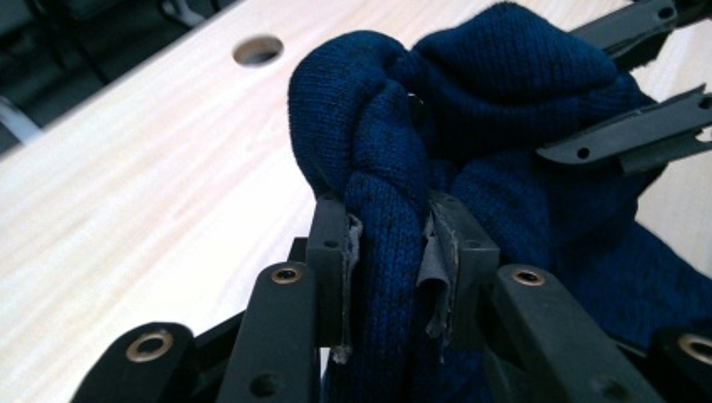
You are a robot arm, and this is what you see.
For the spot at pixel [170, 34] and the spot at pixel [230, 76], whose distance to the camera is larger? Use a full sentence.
Out of the spot at pixel [170, 34] and the spot at pixel [230, 76], the one further from the camera is the spot at pixel [170, 34].
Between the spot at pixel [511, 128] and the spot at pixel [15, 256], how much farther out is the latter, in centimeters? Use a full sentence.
The camera's distance to the spot at pixel [15, 256] is greater than its distance to the spot at pixel [511, 128] by 14.0 centimetres.
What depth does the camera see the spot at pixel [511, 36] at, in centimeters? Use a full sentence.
The spot at pixel [511, 36] lies at roughly 9.3 centimetres from the camera.
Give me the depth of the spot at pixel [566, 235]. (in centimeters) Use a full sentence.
From the lens, the spot at pixel [566, 235] is about 12.7 centimetres away.
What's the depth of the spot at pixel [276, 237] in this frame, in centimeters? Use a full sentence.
The scene depth at the spot at pixel [276, 237] is 24.1 centimetres.
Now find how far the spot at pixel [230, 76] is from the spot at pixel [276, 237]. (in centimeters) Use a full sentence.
A straight line from the spot at pixel [276, 237] to the spot at pixel [230, 76] would be 18.6 centimetres long.
